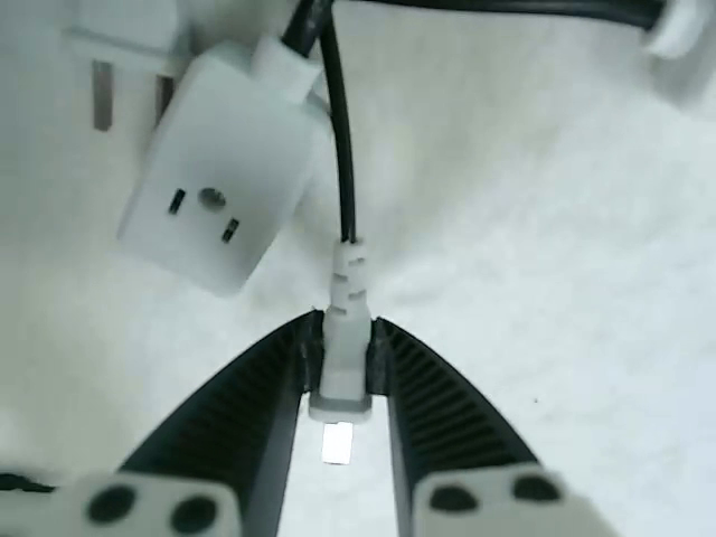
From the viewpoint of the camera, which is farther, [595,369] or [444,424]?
[595,369]

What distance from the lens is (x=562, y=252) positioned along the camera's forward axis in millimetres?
124

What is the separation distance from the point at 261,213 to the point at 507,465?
0.07 meters

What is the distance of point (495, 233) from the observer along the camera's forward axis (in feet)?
0.40

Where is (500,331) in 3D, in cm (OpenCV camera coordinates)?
(3.6, 1.7, 13.7)

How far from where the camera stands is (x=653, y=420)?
15.0 cm

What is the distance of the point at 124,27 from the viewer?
99 millimetres

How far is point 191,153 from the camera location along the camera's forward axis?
10.3cm

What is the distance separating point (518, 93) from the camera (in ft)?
0.35

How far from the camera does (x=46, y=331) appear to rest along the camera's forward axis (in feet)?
0.48

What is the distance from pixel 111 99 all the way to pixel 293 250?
53 mm

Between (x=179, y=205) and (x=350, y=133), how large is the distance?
41mm

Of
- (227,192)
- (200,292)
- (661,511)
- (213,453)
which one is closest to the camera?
(213,453)

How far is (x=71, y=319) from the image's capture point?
0.14m

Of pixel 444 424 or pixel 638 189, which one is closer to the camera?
pixel 444 424

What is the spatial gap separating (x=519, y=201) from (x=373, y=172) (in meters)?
0.04

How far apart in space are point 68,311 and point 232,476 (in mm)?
90

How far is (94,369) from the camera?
153mm

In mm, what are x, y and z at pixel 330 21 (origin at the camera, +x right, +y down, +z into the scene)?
(-7, -47, 97)

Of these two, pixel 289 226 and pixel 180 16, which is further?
pixel 289 226

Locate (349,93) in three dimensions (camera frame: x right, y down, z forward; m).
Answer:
(-0.004, -0.038, 0.108)

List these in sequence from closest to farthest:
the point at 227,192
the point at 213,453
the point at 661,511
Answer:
the point at 213,453 < the point at 227,192 < the point at 661,511

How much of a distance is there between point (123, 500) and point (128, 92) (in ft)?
0.27
